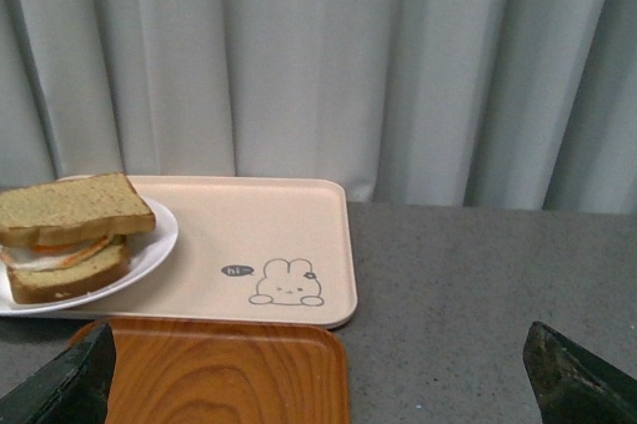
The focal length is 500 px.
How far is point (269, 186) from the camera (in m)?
0.640
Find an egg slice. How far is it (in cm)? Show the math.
Pixel: (36, 257)
Opposite edges: (3, 261), (99, 250)
Span in the image = sqrt((99 - 3)**2 + (261 - 250)**2) = 97 px
Actual span ~ 8.3 cm
Distance from the camera = focal length * actual span / span in the image = 500 * 8.3 / 97 = 42.8 cm
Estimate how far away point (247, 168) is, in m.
0.645
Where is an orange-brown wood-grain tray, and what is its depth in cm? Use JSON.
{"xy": [227, 422], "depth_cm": 34.7}
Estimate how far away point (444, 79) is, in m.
0.550
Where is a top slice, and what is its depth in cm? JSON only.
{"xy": [66, 211], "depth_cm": 44.4}
